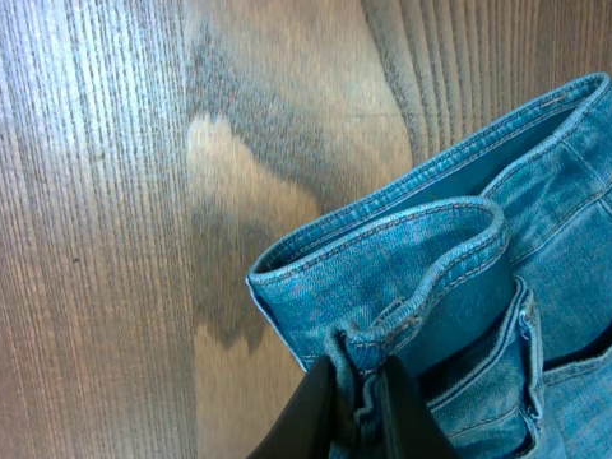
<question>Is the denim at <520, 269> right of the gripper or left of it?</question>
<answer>Right.</answer>
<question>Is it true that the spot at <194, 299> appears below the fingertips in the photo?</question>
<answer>No.</answer>
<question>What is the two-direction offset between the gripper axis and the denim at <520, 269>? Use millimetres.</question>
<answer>Right 75mm; down 29mm.</answer>
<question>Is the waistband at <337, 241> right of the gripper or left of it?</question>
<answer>Left.</answer>
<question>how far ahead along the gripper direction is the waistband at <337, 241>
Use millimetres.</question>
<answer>About 93mm.</answer>
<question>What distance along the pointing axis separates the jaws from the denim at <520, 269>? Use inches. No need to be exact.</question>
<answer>About 4in.</answer>
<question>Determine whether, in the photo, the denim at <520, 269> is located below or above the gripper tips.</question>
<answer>Above.</answer>
